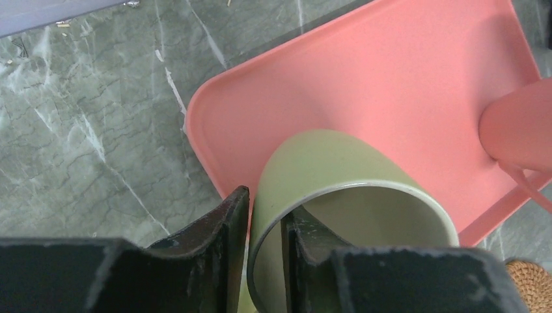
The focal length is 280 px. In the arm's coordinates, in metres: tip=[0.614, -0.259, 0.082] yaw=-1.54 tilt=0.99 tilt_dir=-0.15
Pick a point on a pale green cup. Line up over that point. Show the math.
Pale green cup: at (328, 174)
Spot straight below the gripper: (263, 191)
Offset right in the picture: about 0.014 m
Offset up in the picture: about 0.009 m
Picture right, in the arm's axes = (cos(yaw), sin(yaw)) = (cos(-1.54), sin(-1.54)) = (0.031, -1.000)
Picture up, in the arm's axes = (-sin(yaw), cos(yaw)) = (1.000, 0.031)
Move = offset right * picture right + offset up * picture up = 0.014 * (0.031, -1.000) + 0.009 * (1.000, 0.031) = (0.009, -0.014) m
Target = tip + move = (0.614, -0.259) + (0.009, -0.014) = (0.623, -0.273) m
Length of the move = sqrt(0.009^2 + (-0.014)^2) = 0.017 m
Lined up before moving (within 0.02 m)? 0.017 < 0.02, so yes
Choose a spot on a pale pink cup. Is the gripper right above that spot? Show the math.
Pale pink cup: at (516, 117)
Spot straight below the gripper: (263, 191)
Offset right in the picture: about 0.208 m
Offset up in the picture: about 0.058 m
Picture right, in the arm's axes = (cos(yaw), sin(yaw)) = (cos(-1.54), sin(-1.54)) = (0.031, -1.000)
Picture up, in the arm's axes = (-sin(yaw), cos(yaw)) = (1.000, 0.031)
Move = offset right * picture right + offset up * picture up = 0.208 * (0.031, -1.000) + 0.058 * (1.000, 0.031) = (0.064, -0.206) m
Target = tip + move = (0.614, -0.259) + (0.064, -0.206) = (0.678, -0.465) m
Length of the move = sqrt(0.064^2 + (-0.206)^2) = 0.216 m
Lined up (within 0.02 m)? 0.216 >= 0.02, so no
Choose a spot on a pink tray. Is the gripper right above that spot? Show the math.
Pink tray: at (390, 77)
Spot straight below the gripper: (263, 191)
Offset right in the picture: about 0.117 m
Offset up in the picture: about 0.091 m
Picture right, in the arm's axes = (cos(yaw), sin(yaw)) = (cos(-1.54), sin(-1.54)) = (0.031, -1.000)
Picture up, in the arm's axes = (-sin(yaw), cos(yaw)) = (1.000, 0.031)
Move = offset right * picture right + offset up * picture up = 0.117 * (0.031, -1.000) + 0.091 * (1.000, 0.031) = (0.095, -0.114) m
Target = tip + move = (0.614, -0.259) + (0.095, -0.114) = (0.709, -0.373) m
Length of the move = sqrt(0.095^2 + (-0.114)^2) = 0.148 m
Lined up (within 0.02 m)? 0.148 >= 0.02, so no
